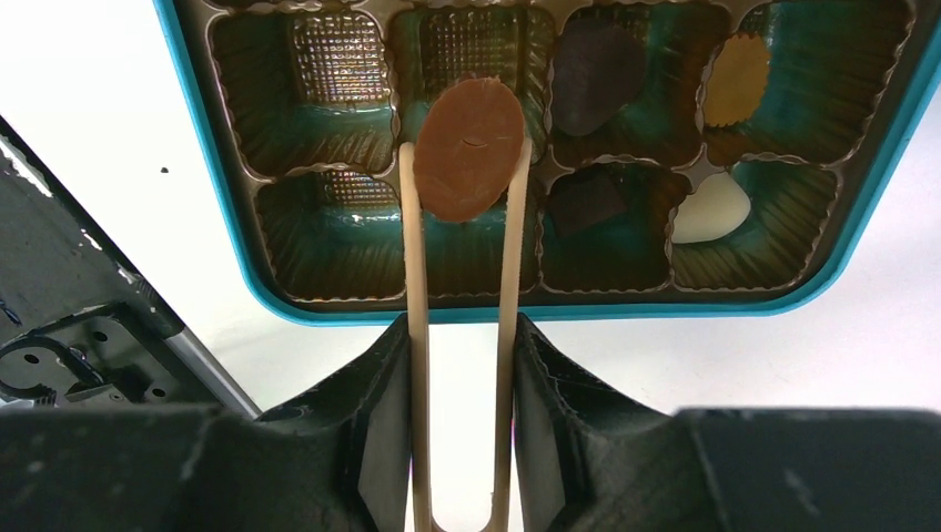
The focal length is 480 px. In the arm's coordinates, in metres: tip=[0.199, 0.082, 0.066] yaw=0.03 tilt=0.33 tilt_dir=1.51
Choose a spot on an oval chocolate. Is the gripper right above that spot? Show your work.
Oval chocolate: at (468, 150)
Where the gripper would land: (462, 305)
Offset right in the image ≈ 0.001 m
Offset up in the image ≈ 0.058 m
Image right, in the arm's axes = (cos(yaw), sin(yaw)) = (cos(0.03), sin(0.03)) = (1.000, 0.030)
Image up, in the arm's axes = (-sin(yaw), cos(yaw)) = (-0.030, 1.000)
Move = offset right * image right + offset up * image up = 0.001 * (1.000, 0.030) + 0.058 * (-0.030, 1.000) = (-0.001, 0.058) m
Target = tip + move = (0.199, 0.082) + (-0.001, 0.058) = (0.198, 0.140) m
Length of the move = sqrt((-0.001)^2 + 0.058^2) = 0.058 m
Lined up (within 0.02 m)? 0.058 >= 0.02, so no
